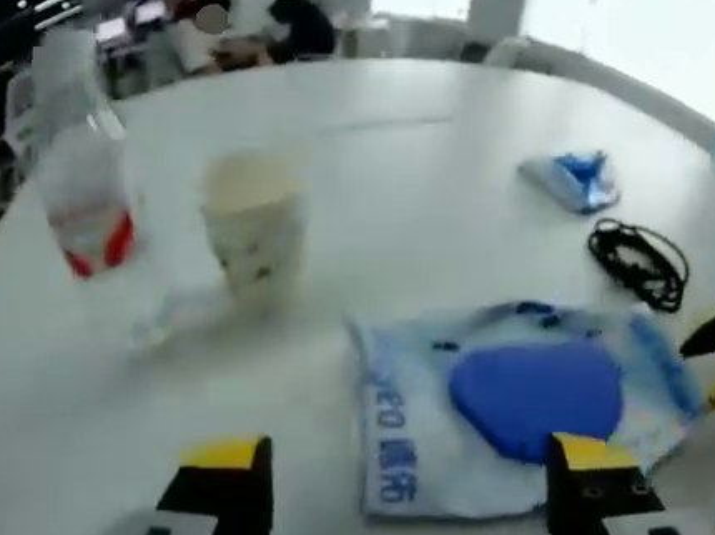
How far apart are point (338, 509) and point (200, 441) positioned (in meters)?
0.074

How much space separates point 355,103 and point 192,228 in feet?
1.287

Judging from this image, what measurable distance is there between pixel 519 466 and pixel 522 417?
0.025m

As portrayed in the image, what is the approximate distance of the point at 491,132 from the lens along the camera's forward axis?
0.495 meters

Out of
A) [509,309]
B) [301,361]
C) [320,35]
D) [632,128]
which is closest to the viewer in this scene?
[301,361]

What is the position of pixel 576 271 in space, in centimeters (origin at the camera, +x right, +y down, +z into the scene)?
(17.8, 0.1, 24.9)

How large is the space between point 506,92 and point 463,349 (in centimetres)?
86.8

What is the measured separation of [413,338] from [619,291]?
0.635ft

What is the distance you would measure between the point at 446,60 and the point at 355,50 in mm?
879

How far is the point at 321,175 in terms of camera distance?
344 mm

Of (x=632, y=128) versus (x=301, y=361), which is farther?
(x=632, y=128)

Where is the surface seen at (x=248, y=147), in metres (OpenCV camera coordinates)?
(-0.136, -0.147, 0.402)

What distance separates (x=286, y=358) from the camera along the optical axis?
185mm

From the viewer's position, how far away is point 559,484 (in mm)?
77

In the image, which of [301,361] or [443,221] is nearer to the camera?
[301,361]

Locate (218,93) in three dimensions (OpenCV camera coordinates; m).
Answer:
(-0.300, -0.363, 0.638)

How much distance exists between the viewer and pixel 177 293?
21.8 cm

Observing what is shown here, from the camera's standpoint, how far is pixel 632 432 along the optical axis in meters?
0.131

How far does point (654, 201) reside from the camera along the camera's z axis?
0.387 m

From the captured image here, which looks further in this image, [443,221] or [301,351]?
[443,221]

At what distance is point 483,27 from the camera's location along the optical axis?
8.214ft

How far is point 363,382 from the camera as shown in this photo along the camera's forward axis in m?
0.148

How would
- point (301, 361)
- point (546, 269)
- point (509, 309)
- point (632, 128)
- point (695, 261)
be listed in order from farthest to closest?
point (632, 128) > point (695, 261) > point (546, 269) > point (509, 309) > point (301, 361)
